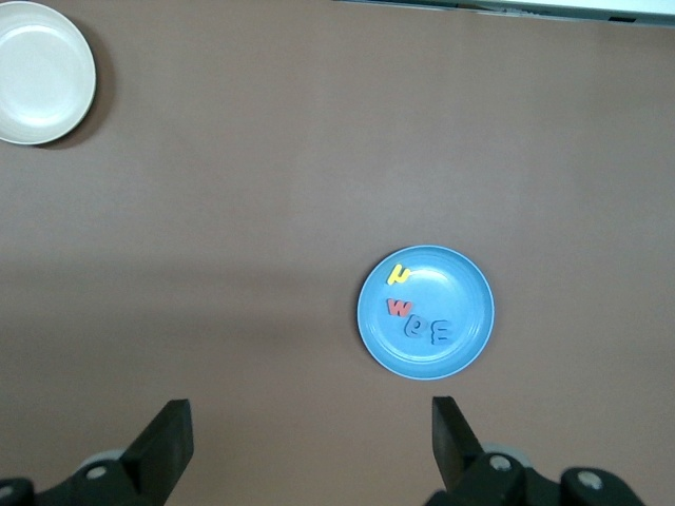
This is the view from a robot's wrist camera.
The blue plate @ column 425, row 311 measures 19.9 centimeters across.
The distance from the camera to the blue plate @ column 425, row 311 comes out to 61.1 centimeters.
